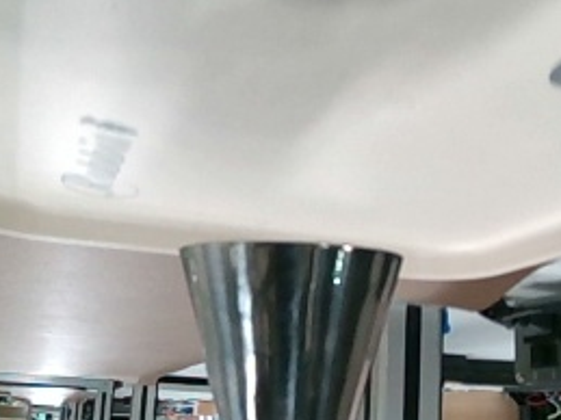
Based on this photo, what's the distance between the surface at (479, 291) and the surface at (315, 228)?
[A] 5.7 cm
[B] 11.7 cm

[B] 11.7 cm

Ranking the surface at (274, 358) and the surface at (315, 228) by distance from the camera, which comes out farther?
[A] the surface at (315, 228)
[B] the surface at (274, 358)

[A] the surface at (315, 228)

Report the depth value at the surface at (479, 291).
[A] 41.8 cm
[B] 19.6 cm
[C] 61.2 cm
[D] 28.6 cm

[A] 41.8 cm

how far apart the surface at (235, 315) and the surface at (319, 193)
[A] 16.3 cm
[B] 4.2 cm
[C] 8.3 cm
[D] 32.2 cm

[A] 16.3 cm

